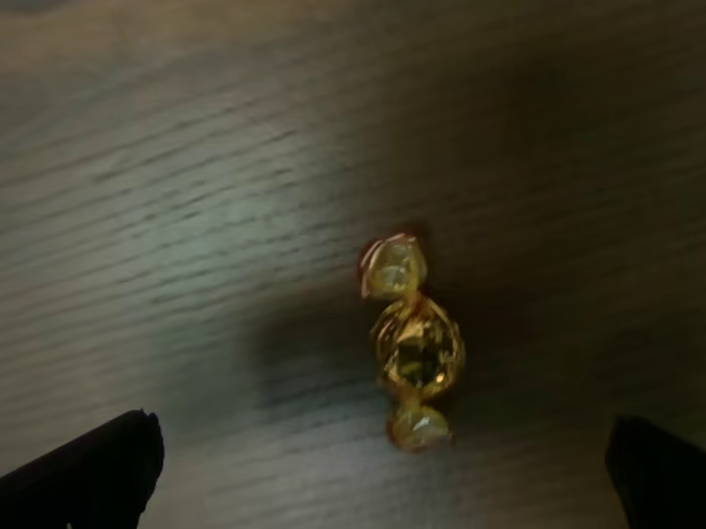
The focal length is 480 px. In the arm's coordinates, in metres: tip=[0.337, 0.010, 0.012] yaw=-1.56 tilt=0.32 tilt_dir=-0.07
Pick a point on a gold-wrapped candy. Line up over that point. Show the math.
Gold-wrapped candy: at (416, 337)
Where the gripper would land: (390, 386)
Error right in the image ≈ 0.006 m
Error up in the image ≈ 0.012 m
Image right, in the arm's axes = (cos(yaw), sin(yaw)) = (cos(-1.56), sin(-1.56)) = (0.011, -1.000)
Image up, in the arm's axes = (-sin(yaw), cos(yaw)) = (1.000, 0.011)
Move = error right * image right + error up * image up = 0.006 * (0.011, -1.000) + 0.012 * (1.000, 0.011) = (0.012, -0.006) m
Goal = tip + move = (0.337, 0.010) + (0.012, -0.006) = (0.349, 0.004) m
Distance to move = sqrt(0.012^2 + (-0.006)^2) = 0.013 m
Lined up to begin with (within 0.02 m)? 0.013 < 0.02, so yes
